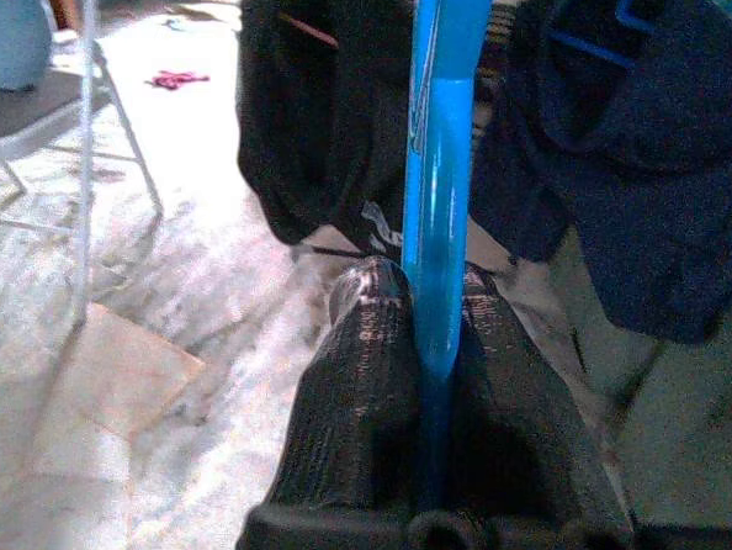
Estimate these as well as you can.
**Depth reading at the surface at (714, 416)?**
approx. 618 mm

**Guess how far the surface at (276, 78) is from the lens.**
approx. 627 mm

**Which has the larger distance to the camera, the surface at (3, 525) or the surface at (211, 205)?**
the surface at (211, 205)

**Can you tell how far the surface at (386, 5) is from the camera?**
approx. 494 mm

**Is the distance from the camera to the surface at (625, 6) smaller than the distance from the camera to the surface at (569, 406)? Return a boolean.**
false

